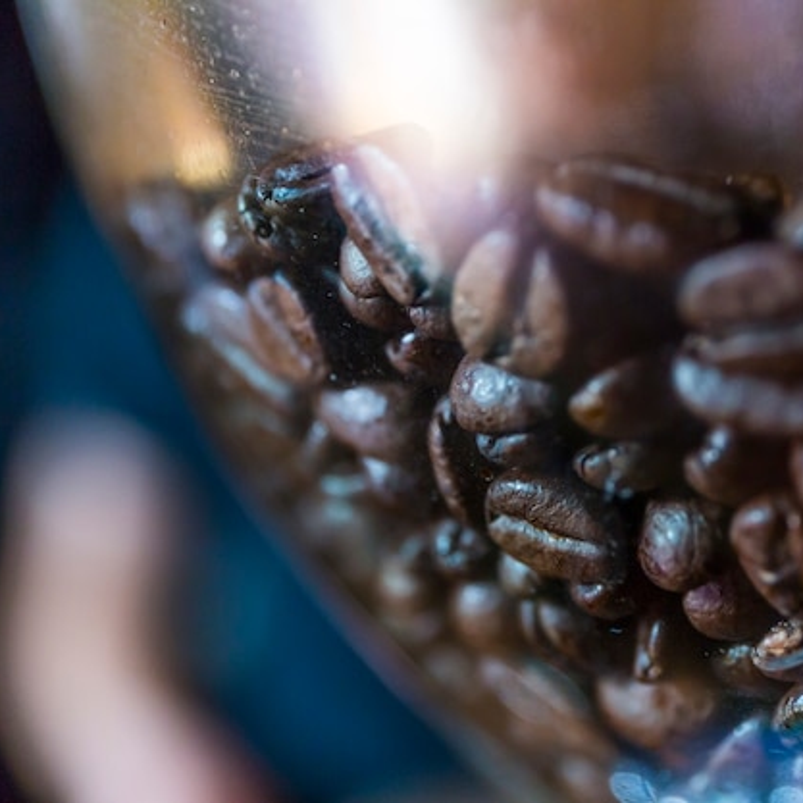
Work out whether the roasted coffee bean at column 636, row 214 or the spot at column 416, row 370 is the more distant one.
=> the spot at column 416, row 370
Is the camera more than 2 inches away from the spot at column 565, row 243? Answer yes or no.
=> yes
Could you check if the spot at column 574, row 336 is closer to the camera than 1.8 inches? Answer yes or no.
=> no
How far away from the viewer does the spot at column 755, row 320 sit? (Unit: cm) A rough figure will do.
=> 10 centimetres
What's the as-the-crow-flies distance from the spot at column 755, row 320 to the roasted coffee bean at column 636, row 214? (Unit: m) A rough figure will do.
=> 0.01 metres
